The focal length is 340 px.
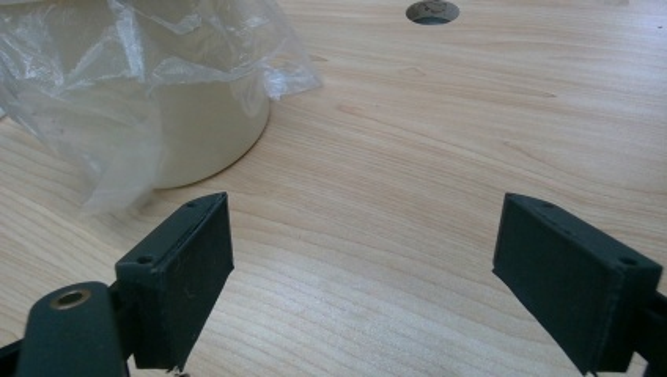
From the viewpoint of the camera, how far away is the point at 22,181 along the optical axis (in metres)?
0.245

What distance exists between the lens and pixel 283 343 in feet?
0.520

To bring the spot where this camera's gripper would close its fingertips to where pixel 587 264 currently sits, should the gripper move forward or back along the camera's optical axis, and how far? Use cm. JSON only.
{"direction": "back", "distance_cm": 4.5}

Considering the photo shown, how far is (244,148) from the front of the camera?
22.9cm

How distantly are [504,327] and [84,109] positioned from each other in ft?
0.681

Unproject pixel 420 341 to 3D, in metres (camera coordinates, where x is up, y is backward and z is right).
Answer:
(-0.069, -0.153, 0.039)

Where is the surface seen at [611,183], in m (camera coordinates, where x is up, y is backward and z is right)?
(0.003, -0.190, 0.156)

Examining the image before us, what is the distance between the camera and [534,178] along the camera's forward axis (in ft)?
0.648

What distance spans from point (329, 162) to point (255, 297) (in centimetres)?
9.5

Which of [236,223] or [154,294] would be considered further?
[236,223]

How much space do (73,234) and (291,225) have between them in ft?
0.456

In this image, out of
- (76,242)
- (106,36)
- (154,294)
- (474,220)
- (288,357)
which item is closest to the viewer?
(154,294)

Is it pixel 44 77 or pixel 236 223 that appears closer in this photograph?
pixel 44 77

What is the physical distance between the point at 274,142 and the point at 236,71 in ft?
0.228

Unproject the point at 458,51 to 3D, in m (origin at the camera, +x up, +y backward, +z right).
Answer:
(0.113, -0.281, 0.104)

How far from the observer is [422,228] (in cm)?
18.6

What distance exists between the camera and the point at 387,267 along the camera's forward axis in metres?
0.175

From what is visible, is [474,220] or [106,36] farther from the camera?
[474,220]

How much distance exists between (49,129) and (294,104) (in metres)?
0.151

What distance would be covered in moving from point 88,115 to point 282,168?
0.353ft

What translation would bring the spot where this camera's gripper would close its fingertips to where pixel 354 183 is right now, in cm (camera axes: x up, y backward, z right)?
(1.0, -9.8, 0.5)

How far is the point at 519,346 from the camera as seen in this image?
5.79 inches

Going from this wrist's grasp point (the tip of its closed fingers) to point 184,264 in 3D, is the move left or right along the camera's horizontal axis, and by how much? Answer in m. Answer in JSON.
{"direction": "left", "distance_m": 0.039}

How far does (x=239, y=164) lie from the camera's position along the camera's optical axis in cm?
23.2

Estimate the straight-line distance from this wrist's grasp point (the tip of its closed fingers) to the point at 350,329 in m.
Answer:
0.076

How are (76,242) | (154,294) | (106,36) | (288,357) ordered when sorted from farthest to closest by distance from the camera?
(76,242)
(288,357)
(106,36)
(154,294)

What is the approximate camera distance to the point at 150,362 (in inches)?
2.61
